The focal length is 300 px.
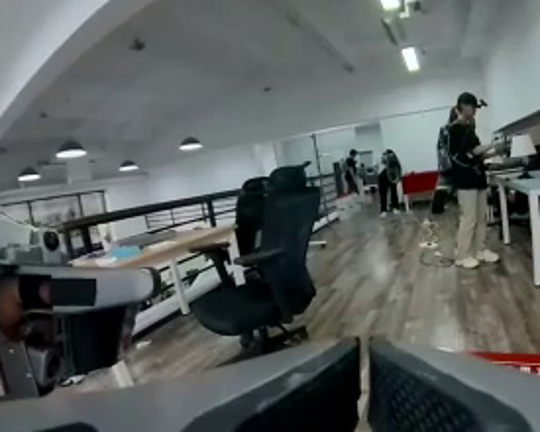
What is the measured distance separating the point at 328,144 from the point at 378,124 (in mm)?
1111

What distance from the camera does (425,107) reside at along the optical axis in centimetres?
522.0

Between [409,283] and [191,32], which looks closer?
[409,283]

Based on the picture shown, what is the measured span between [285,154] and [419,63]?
130.16 inches

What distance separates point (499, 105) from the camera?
12.716ft

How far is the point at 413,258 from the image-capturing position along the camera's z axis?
9.395ft

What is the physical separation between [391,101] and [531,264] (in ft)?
14.994

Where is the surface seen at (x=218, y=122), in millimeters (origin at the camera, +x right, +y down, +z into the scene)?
(-1160, -1993, 6491)

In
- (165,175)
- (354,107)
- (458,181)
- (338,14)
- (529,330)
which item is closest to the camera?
(529,330)

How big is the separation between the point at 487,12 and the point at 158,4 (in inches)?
174.24

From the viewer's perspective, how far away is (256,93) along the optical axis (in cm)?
615.0

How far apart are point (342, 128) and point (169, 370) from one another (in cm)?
528.2

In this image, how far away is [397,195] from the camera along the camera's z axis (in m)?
5.493

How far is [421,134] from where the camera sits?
17.570 feet

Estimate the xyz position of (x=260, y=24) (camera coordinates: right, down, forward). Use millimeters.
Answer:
(-278, -2721, 3903)

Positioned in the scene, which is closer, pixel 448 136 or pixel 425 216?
pixel 448 136

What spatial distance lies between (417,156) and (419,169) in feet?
0.962

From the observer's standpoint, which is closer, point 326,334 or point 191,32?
point 326,334

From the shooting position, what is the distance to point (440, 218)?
13.951 feet

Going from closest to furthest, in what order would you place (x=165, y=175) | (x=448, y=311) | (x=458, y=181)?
(x=448, y=311), (x=458, y=181), (x=165, y=175)

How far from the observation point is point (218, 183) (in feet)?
21.491

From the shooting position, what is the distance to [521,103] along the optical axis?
279.0cm

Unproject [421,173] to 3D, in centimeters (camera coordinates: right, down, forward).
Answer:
(303.7, -85.7, 545.8)
